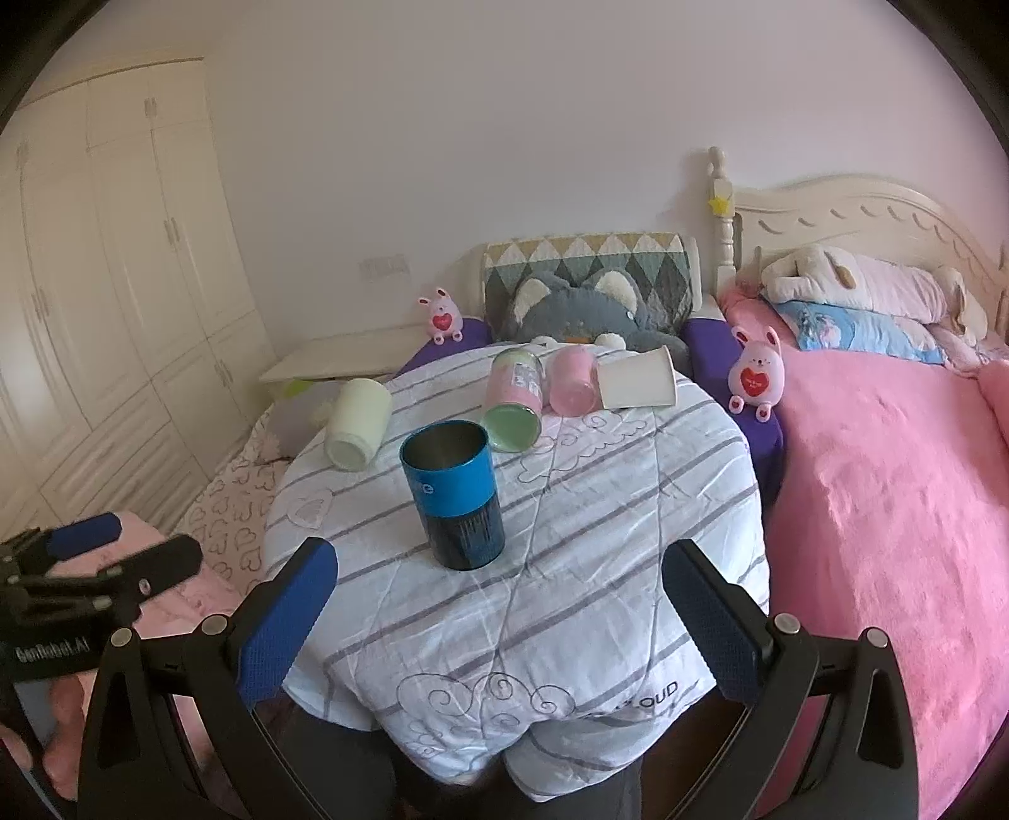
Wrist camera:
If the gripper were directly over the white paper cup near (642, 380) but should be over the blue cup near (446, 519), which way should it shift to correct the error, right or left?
left
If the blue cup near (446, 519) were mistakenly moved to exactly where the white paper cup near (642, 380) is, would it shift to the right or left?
right
